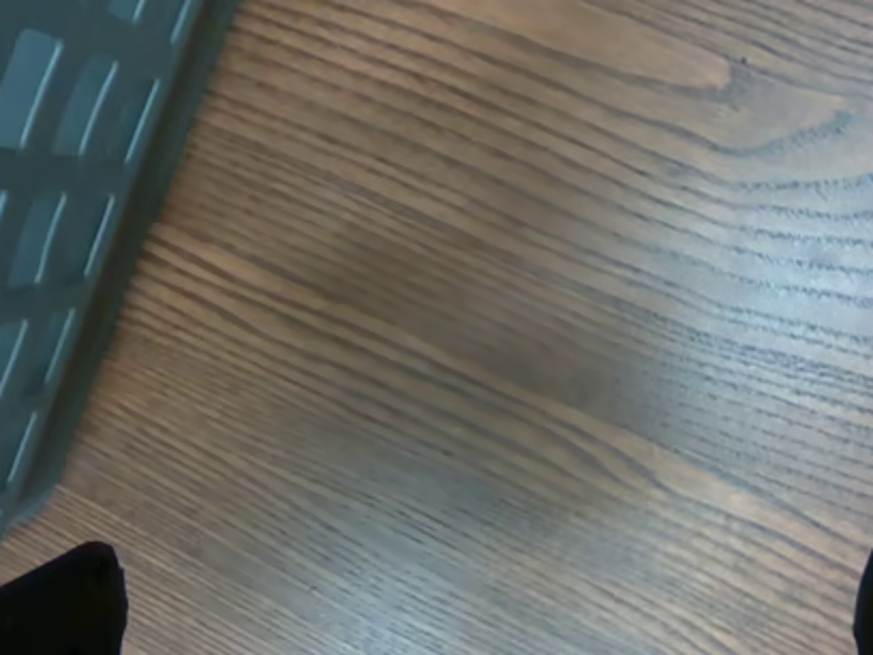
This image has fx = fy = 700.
Lining up the fingers on the grey plastic basket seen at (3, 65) means moving them 9.8 cm left and 6.0 cm up.
